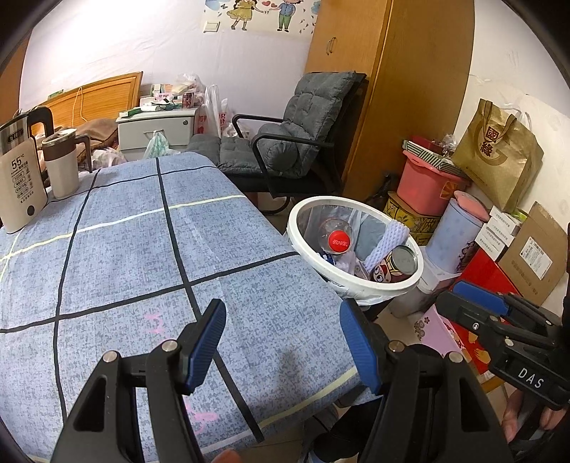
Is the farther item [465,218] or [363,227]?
[465,218]

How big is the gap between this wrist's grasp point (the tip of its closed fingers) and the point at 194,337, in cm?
6.2

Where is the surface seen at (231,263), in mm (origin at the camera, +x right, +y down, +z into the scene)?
(-57, 21, 243)

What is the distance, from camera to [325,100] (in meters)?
0.590

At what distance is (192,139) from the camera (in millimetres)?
818

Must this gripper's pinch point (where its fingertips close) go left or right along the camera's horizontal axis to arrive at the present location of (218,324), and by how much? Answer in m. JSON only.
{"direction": "left", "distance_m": 0.031}

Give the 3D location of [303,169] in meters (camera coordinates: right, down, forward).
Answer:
(0.075, -0.260, 0.724)

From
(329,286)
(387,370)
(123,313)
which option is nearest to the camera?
(387,370)

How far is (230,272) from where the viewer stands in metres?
0.233

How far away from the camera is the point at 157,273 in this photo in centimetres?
20.8

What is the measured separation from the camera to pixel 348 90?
557 millimetres

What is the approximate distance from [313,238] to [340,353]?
28.9 centimetres

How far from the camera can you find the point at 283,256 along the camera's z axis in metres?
0.269

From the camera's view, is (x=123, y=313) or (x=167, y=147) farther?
(x=167, y=147)

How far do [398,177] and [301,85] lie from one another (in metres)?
0.584

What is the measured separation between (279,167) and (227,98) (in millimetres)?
867

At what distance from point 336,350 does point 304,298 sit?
0.213 feet

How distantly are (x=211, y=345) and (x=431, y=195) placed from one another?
88.6cm

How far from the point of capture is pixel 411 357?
0.211 ft

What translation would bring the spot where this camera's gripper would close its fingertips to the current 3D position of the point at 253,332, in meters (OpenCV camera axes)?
(-0.025, 0.043, 0.052)

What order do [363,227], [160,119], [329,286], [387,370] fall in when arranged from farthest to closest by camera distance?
[160,119]
[363,227]
[329,286]
[387,370]

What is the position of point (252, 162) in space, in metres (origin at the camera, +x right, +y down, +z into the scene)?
(-0.097, -0.275, 0.691)

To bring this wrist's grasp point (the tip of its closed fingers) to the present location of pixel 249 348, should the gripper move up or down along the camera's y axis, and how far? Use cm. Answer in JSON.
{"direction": "down", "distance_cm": 5.3}

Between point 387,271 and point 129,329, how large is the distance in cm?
34.0

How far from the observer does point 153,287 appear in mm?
194

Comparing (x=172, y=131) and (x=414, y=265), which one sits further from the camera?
(x=172, y=131)

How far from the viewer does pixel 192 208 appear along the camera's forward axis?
1.019ft
